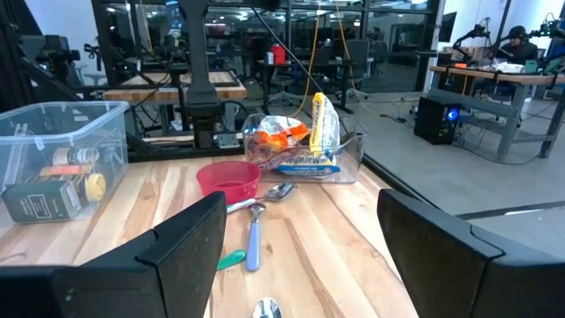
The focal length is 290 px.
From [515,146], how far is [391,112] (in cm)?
162.9

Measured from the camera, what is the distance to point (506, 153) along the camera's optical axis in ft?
9.187

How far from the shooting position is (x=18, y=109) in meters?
0.540

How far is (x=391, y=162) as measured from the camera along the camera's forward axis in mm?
2777

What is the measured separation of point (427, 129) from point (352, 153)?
3.099m

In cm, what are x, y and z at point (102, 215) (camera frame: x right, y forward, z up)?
(-30.0, 48.0, -9.9)

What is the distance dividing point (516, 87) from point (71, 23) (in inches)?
162.04

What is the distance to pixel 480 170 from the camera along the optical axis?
104.52 inches

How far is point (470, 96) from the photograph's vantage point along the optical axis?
121.35 inches

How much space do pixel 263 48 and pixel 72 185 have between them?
3959 mm

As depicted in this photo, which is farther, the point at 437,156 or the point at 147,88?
the point at 437,156

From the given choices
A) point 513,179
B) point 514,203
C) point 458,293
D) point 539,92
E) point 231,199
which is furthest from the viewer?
point 539,92

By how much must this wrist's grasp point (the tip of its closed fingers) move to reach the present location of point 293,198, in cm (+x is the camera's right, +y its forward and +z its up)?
(1.2, 43.4, -5.9)

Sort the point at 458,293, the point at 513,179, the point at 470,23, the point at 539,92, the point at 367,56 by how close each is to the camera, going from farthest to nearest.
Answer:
the point at 367,56, the point at 470,23, the point at 539,92, the point at 513,179, the point at 458,293

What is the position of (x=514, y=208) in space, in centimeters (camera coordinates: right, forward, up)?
(166.7, 204.2, -37.1)

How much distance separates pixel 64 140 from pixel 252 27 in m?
4.281

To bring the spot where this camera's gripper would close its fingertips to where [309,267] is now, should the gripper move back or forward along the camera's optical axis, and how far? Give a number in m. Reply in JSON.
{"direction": "forward", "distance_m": 0.269}

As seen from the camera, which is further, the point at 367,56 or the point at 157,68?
the point at 367,56

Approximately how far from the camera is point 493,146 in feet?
10.534

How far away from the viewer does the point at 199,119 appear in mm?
687

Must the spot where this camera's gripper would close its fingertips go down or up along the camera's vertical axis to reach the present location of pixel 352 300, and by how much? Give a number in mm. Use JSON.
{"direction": "down", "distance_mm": 147}

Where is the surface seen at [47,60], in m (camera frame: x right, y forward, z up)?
(-1.160, 1.412, 0.478)

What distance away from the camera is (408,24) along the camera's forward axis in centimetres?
478.5

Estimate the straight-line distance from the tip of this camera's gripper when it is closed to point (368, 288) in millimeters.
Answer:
291

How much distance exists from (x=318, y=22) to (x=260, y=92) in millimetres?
1370

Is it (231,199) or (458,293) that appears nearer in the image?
(458,293)

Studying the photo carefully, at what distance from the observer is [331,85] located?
4730 mm
